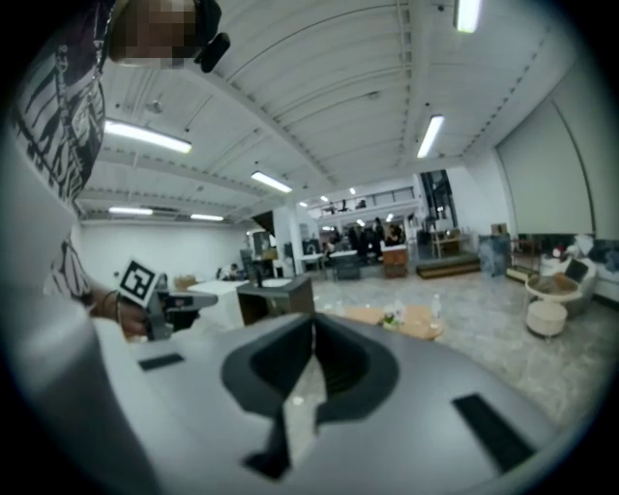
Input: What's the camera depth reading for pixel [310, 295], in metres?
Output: roughly 1.60 metres
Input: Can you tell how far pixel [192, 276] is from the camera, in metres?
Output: roughly 4.04 metres
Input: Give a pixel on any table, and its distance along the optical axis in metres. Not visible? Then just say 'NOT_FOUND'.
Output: [411, 318], 0.93 metres
